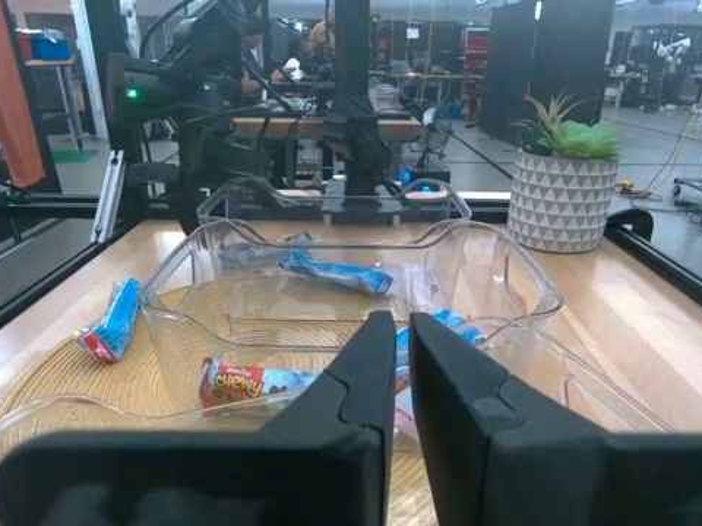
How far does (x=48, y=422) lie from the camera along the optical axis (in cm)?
32.9

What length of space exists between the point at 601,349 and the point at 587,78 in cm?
437.0

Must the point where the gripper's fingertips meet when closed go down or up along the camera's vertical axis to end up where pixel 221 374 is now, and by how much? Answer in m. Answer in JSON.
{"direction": "down", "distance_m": 0.058}

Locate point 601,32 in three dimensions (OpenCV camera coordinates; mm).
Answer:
(2099, -1929, 3870)

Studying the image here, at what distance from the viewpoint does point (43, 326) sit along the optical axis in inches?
18.16

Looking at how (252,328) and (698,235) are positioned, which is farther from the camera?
(698,235)

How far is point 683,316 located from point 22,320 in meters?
0.675

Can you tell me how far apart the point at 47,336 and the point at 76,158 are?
4.397m

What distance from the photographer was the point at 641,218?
0.693 m

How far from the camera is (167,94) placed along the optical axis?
536 mm

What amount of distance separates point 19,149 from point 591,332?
121.37 inches

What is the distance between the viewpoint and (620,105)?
448.9 centimetres

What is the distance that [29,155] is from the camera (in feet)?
8.922

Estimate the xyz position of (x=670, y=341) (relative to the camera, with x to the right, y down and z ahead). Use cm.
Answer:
(30.1, 7.4, 43.5)

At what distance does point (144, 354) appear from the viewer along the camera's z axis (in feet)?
1.345

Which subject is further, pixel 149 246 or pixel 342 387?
pixel 149 246

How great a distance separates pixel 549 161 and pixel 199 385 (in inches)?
19.76

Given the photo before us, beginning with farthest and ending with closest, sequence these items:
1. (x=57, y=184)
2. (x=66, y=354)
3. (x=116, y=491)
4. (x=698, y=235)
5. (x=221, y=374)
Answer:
(x=698, y=235) → (x=57, y=184) → (x=66, y=354) → (x=221, y=374) → (x=116, y=491)

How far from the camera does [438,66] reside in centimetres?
435.5

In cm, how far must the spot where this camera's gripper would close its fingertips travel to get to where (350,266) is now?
40.8

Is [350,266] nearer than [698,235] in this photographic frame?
Yes

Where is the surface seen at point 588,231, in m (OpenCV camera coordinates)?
(0.321, -0.043, 0.628)

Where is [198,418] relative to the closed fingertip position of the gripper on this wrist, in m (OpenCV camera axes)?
(-0.118, 0.089, 0.216)

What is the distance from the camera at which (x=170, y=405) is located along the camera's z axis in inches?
13.64

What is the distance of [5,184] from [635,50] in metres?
5.141

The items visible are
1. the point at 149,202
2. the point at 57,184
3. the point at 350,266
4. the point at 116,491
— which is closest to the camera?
the point at 116,491

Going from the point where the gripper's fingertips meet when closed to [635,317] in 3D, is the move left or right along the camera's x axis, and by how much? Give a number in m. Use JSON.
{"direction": "right", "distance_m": 0.280}
